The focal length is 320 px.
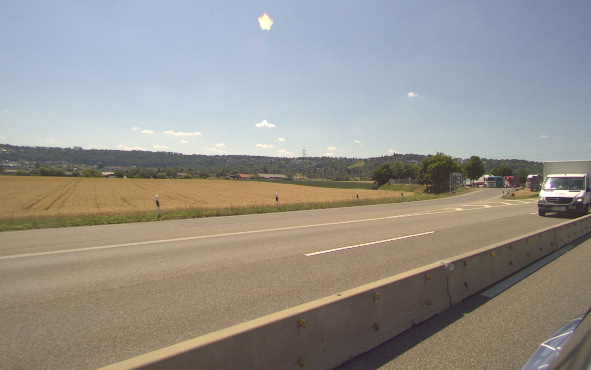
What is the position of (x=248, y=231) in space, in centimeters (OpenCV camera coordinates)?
(-154, 145, 1059)

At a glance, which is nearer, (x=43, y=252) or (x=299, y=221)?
(x=43, y=252)

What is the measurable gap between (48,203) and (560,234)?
39525 millimetres

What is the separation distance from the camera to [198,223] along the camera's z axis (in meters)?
12.6

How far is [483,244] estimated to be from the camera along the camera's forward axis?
27.7 feet

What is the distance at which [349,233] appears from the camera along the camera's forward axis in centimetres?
1015

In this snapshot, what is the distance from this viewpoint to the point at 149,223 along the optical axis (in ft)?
40.9

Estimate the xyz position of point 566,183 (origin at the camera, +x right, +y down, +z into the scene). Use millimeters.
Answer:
(15210, -107, 18357)

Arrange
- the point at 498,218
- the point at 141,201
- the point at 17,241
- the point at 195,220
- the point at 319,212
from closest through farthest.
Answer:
1. the point at 17,241
2. the point at 195,220
3. the point at 498,218
4. the point at 319,212
5. the point at 141,201

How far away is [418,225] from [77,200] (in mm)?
37287

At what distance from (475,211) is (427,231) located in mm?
10681

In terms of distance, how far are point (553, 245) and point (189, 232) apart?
9618 millimetres

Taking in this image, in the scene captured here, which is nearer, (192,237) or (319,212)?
(192,237)

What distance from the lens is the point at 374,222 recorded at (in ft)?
44.0

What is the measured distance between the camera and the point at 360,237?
9.50 metres

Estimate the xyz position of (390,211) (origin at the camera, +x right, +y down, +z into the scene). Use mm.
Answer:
(5516, 1475, 18789)

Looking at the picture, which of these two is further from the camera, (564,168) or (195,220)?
(564,168)

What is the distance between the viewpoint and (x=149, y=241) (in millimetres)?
8493

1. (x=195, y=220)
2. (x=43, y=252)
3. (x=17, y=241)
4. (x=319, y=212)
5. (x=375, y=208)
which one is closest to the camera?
(x=43, y=252)

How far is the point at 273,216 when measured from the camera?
50.7 ft

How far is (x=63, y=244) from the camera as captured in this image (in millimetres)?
7991

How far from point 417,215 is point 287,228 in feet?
26.7

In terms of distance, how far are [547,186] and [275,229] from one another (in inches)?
630
